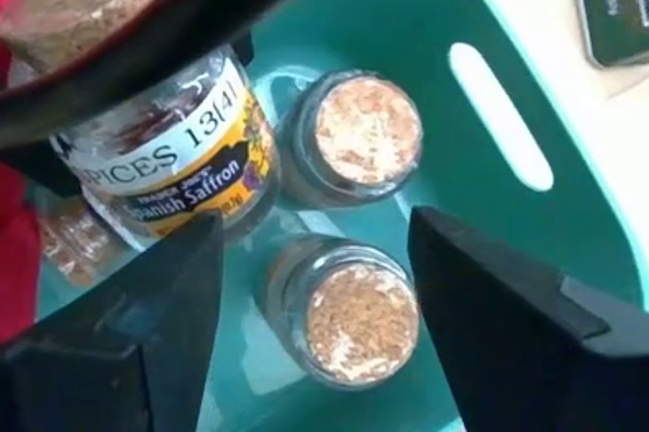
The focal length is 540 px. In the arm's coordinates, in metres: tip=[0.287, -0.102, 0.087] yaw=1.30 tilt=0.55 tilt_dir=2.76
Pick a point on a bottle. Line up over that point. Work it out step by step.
Bottle: at (338, 298)
Going straight down, the gripper lands at: (276, 235)
Offset right in the image ≈ 0.011 m
Offset up in the image ≈ -0.018 m
Image right, in the arm's axes = (cos(yaw), sin(yaw)) = (cos(1.30), sin(1.30)) = (0.267, 0.964)
Image up, in the arm's axes = (-sin(yaw), cos(yaw)) = (-0.964, 0.267)
Move = offset right * image right + offset up * image up = 0.011 * (0.267, 0.964) + (-0.018) * (-0.964, 0.267) = (0.020, 0.006) m
New position = tip + move = (0.287, -0.102) + (0.020, 0.006) = (0.307, -0.096) m
Distance to move = sqrt(0.020^2 + 0.006^2) = 0.021 m
Lined up already (within 0.02 m)? 0.021 >= 0.02, so no
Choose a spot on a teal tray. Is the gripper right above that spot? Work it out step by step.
Teal tray: at (382, 17)
Going straight down, the gripper lands at: (276, 235)
Offset right in the image ≈ 0.029 m
Offset up in the image ≈ 0.066 m
Image right, in the arm's axes = (cos(yaw), sin(yaw)) = (cos(1.30), sin(1.30)) = (0.267, 0.964)
Image up, in the arm's axes = (-sin(yaw), cos(yaw)) = (-0.964, 0.267)
Move = offset right * image right + offset up * image up = 0.029 * (0.267, 0.964) + 0.066 * (-0.964, 0.267) = (-0.056, 0.046) m
New position = tip + move = (0.287, -0.102) + (-0.056, 0.046) = (0.231, -0.056) m
Distance to move = sqrt((-0.056)^2 + 0.046^2) = 0.072 m
Lined up (within 0.02 m)? 0.072 >= 0.02, so no
